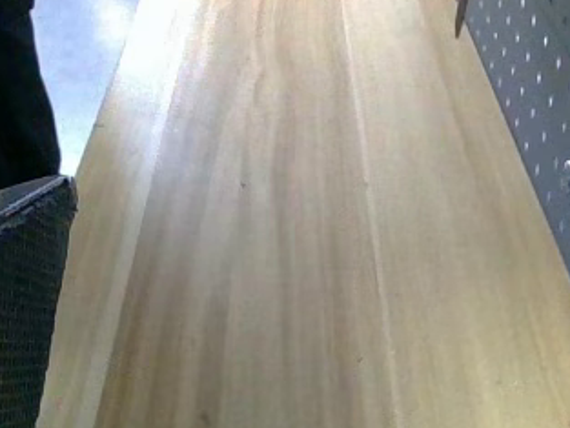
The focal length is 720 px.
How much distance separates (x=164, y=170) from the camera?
1.552ft

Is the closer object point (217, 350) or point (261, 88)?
point (217, 350)

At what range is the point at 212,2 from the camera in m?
0.657

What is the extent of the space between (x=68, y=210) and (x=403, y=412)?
0.860 ft

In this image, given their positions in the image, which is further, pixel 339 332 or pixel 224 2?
pixel 224 2

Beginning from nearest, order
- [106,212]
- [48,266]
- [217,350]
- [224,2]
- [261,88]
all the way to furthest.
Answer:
1. [48,266]
2. [217,350]
3. [106,212]
4. [261,88]
5. [224,2]

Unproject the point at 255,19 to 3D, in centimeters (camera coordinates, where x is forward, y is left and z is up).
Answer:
(62.7, 2.6, 17.4)

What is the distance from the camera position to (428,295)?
383 millimetres

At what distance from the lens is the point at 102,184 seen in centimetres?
46.6

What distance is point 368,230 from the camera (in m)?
0.422

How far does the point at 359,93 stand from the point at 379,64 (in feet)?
0.158

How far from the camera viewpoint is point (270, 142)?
49.0 centimetres

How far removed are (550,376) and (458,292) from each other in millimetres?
62

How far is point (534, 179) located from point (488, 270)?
0.270 ft

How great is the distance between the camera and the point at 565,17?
14.25 inches

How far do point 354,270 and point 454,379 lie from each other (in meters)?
0.082

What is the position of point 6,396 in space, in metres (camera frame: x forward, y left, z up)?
(0.076, 0.029, -0.019)

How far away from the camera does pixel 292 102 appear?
527 millimetres

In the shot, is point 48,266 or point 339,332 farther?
point 339,332

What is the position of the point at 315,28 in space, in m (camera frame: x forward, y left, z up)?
(0.613, -0.026, 0.162)

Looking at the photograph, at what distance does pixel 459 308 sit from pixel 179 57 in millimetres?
324

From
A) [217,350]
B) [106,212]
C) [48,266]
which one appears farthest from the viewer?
[106,212]

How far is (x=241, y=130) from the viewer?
502 mm
